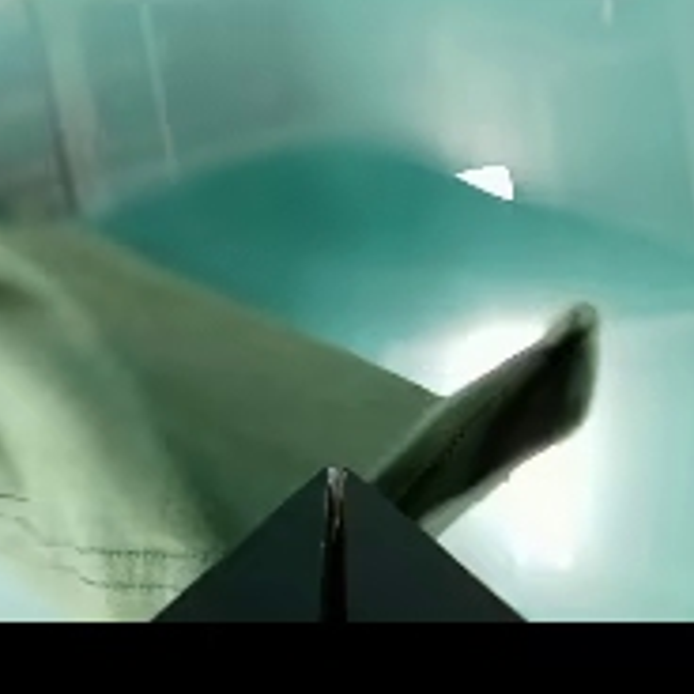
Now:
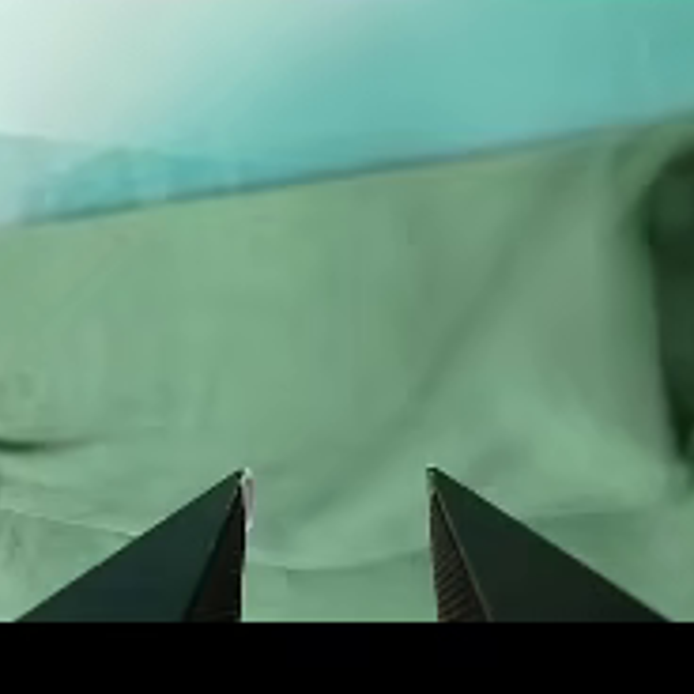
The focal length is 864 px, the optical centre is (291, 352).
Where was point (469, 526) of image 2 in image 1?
on the gripper
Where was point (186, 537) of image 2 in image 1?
on the gripper
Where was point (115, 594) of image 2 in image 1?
on the gripper
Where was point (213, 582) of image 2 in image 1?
on the gripper
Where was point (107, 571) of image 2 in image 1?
on the gripper
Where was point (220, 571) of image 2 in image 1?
on the gripper
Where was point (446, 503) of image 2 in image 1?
on the gripper
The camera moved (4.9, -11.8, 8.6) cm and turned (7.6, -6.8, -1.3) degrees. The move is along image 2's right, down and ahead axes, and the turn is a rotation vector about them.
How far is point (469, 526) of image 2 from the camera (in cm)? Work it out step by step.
Same point in image 1: it moves with the camera, so can't triangulate
Depth ≈ 13.5 cm
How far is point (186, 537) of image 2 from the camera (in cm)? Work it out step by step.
Same point in image 1: it moves with the camera, so can't triangulate
Depth ≈ 13.3 cm
